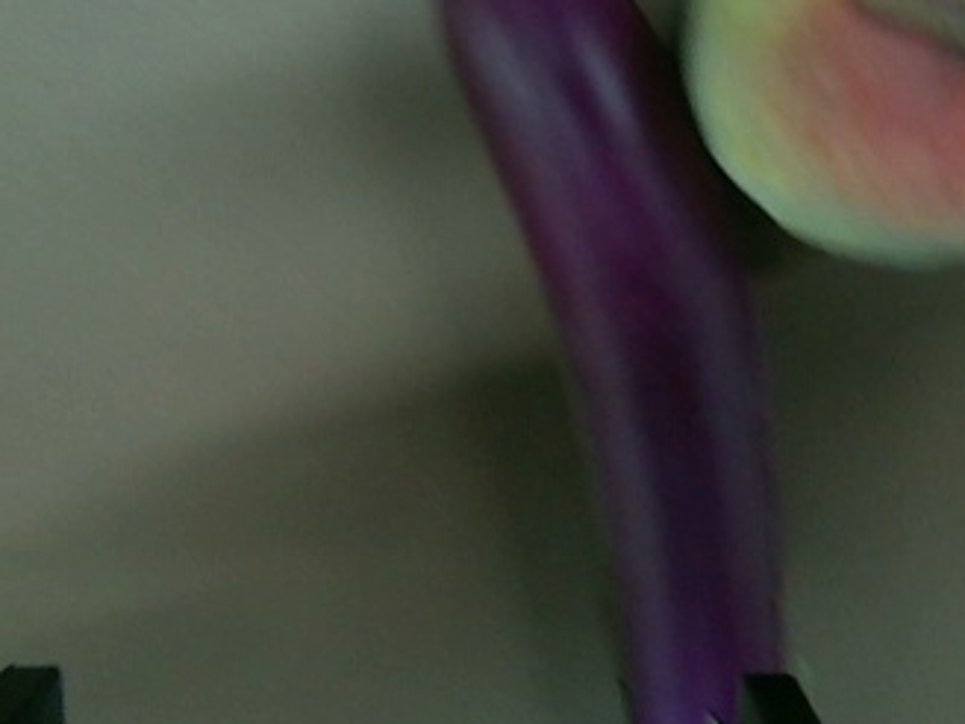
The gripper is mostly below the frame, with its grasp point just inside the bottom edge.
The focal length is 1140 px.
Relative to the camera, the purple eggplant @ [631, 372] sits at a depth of 22 cm.
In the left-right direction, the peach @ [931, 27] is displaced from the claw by 9 cm to the right.
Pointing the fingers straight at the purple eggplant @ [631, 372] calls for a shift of 4 cm to the right and 4 cm up.
